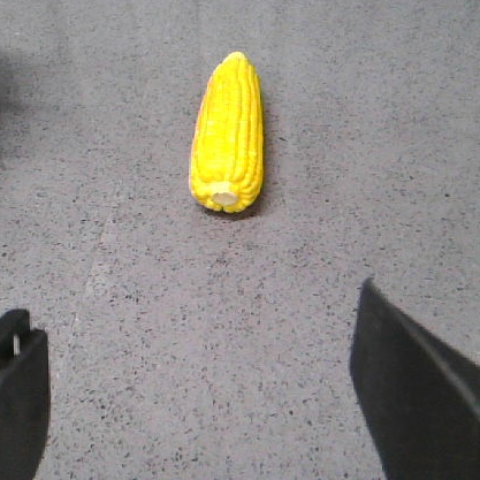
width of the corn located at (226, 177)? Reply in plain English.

4.9 cm or so.

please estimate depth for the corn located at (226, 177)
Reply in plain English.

Depth: 37.5 cm.

